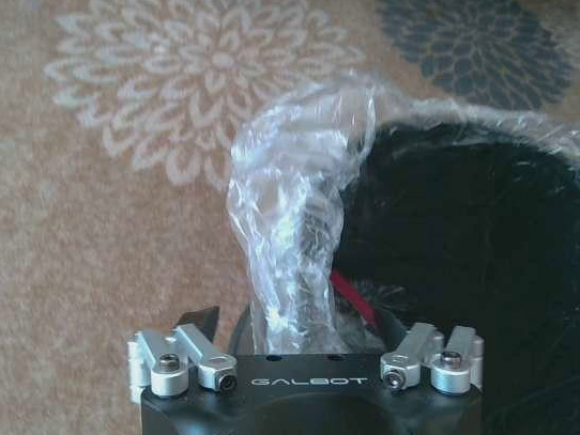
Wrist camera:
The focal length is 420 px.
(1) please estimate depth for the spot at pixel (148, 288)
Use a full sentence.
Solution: The spot at pixel (148, 288) appears at a camera distance of 0.419 metres.
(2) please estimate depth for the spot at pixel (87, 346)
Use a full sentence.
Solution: The spot at pixel (87, 346) appears at a camera distance of 0.379 metres.
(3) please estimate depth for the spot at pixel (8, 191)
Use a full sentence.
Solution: The spot at pixel (8, 191) appears at a camera distance of 0.432 metres.
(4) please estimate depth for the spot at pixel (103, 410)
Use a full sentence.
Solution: The spot at pixel (103, 410) appears at a camera distance of 0.358 metres.
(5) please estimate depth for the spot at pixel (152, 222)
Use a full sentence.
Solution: The spot at pixel (152, 222) appears at a camera distance of 0.455 metres.
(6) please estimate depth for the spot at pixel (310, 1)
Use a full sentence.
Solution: The spot at pixel (310, 1) appears at a camera distance of 0.719 metres.
